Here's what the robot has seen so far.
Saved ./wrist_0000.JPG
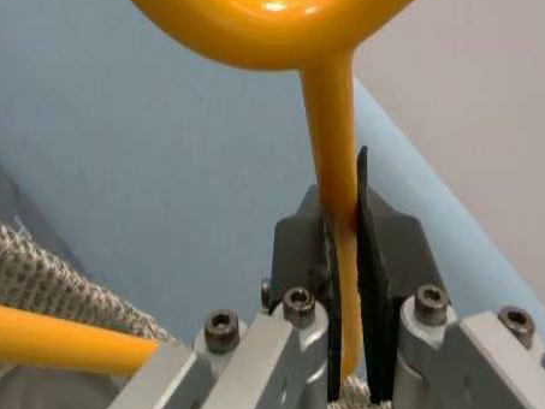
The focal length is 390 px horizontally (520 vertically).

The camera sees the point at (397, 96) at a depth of 57 centimetres.
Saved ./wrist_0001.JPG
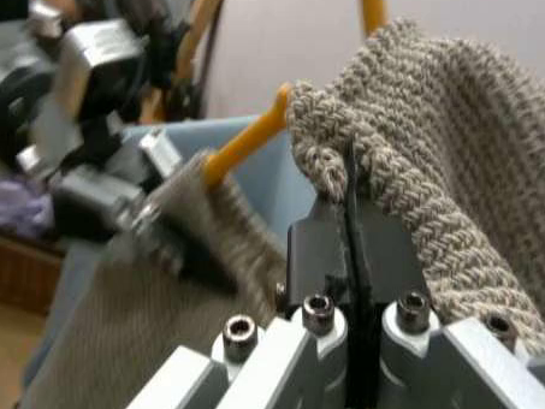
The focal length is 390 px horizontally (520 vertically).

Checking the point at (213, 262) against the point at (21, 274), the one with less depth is the point at (213, 262).
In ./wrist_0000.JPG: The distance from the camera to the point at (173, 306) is 56 centimetres.
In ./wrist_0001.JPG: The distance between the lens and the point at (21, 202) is 135 centimetres.
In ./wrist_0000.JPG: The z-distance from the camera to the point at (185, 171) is 53 centimetres.
